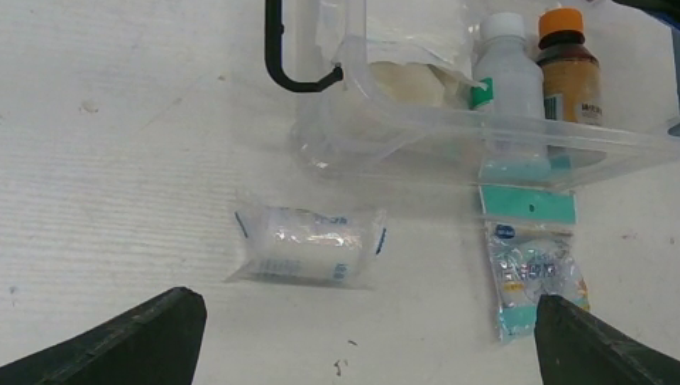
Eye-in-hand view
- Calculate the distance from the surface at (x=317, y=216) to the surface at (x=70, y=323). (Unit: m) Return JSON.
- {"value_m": 0.133}
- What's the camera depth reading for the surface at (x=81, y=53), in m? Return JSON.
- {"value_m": 0.337}
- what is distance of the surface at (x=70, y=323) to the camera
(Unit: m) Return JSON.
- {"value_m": 0.308}
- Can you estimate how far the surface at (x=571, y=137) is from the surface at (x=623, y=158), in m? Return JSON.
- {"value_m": 0.077}
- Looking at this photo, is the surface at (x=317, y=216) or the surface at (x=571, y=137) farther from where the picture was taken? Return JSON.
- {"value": "surface at (x=317, y=216)"}
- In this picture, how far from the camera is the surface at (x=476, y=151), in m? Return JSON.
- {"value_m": 0.357}
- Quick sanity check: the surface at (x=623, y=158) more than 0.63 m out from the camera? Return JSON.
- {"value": false}
